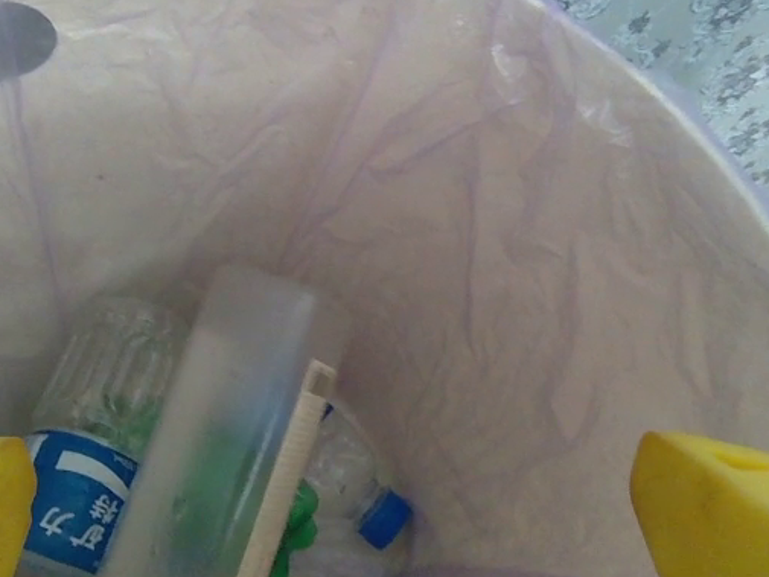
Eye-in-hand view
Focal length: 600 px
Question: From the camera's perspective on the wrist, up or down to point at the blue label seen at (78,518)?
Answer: down

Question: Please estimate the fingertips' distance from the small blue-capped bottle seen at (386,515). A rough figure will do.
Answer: about 11 inches

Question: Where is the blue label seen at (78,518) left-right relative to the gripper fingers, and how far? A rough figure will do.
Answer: 4 inches left

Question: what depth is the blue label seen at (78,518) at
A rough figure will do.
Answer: about 9 inches

